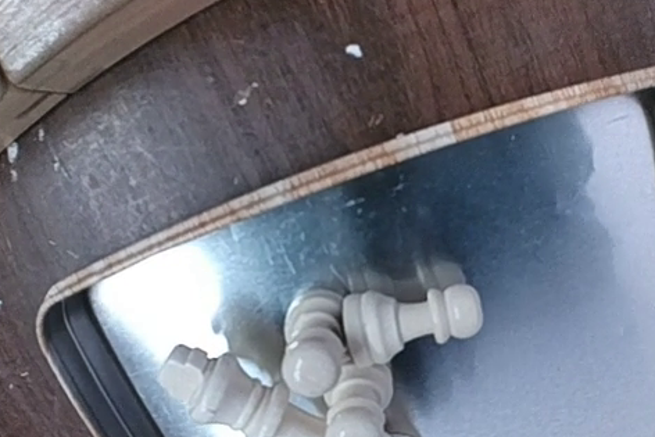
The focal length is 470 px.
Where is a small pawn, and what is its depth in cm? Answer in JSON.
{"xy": [380, 325], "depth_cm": 9.3}
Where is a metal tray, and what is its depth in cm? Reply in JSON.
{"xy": [580, 423], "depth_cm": 12.1}
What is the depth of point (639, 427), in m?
0.123
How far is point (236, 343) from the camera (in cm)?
10.8
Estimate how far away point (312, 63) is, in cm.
9.1
